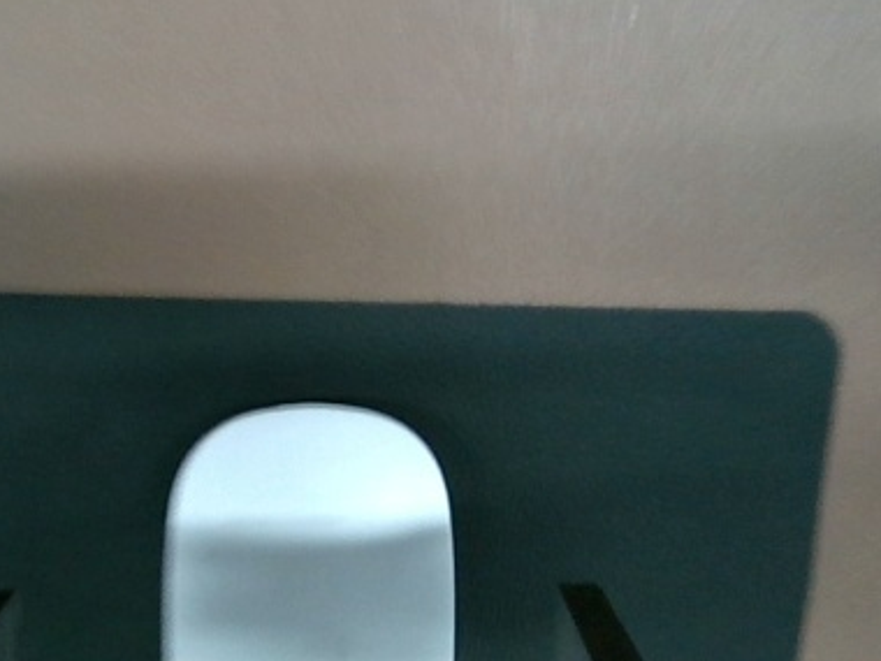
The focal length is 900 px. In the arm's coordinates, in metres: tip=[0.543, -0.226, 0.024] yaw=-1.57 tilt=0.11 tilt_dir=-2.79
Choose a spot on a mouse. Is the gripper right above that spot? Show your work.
Mouse: pixel (309, 594)
Going straight down, the gripper lands at: (295, 561)
Gap right in the picture ≈ 0.002 m
Gap up in the picture ≈ -0.007 m
Picture right, in the arm's axes = (cos(yaw), sin(yaw)) = (cos(-1.57), sin(-1.57)) = (0.001, -1.000)
Picture up, in the arm's axes = (-sin(yaw), cos(yaw)) = (1.000, 0.001)
Move = gap right * picture right + gap up * picture up = 0.002 * (0.001, -1.000) + (-0.007) * (1.000, 0.001) = (-0.007, -0.002) m
Target = tip + move = (0.543, -0.226) + (-0.007, -0.002) = (0.536, -0.228) m
Length of the move = sqrt((-0.007)^2 + (-0.002)^2) = 0.007 m
Lined up (within 0.02 m)? 0.007 < 0.02, so yes
